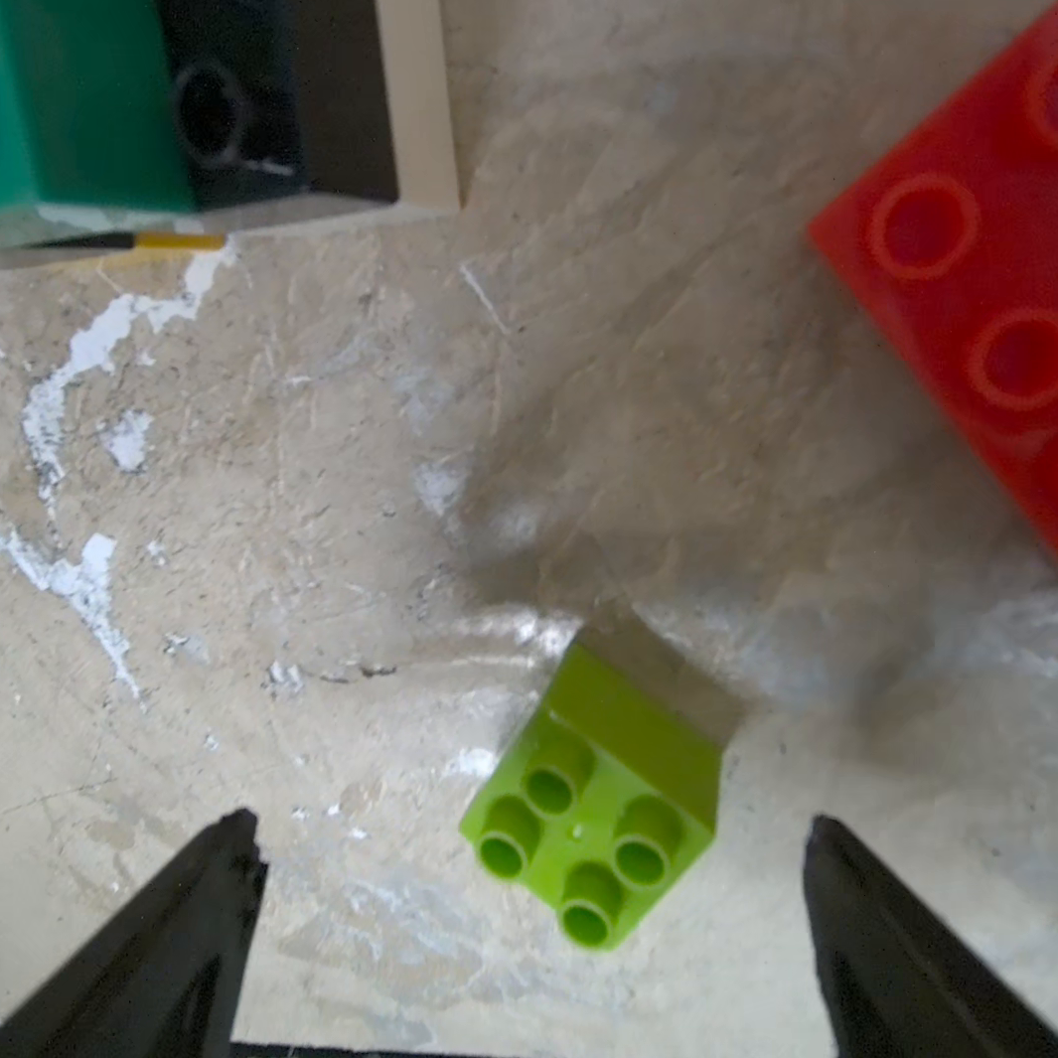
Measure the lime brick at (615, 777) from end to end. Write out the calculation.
Real size ≈ 3.6 cm
Edges: (530, 889), (667, 709)
Size in the image = √((667 - 530)² + (889 - 709)²) = 226 px
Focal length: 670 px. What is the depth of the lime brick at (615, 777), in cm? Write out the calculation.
Depth = focal length × real size / size in the image = 670 × 3.6 / 226 = 10.7 cm
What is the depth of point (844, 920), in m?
0.083
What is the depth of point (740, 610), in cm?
10.9
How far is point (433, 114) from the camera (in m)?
0.099
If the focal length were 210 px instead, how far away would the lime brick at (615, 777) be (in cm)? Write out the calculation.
Depth = focal length × real size / size in the image = 210 × 3.6 / 226 = 3.3 cm
